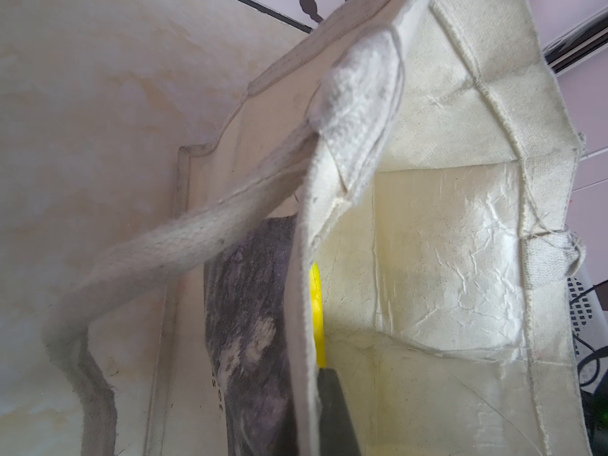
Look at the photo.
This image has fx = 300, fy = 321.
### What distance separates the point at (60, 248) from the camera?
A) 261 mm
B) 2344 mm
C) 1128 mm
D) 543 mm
A)

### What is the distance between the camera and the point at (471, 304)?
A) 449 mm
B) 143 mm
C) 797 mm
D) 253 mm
D)

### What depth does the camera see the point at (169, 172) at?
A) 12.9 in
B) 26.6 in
A)

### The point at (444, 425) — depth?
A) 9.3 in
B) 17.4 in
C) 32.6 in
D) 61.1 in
A)

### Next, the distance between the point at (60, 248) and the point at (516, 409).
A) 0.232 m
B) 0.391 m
B)

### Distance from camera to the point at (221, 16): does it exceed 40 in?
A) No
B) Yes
A)

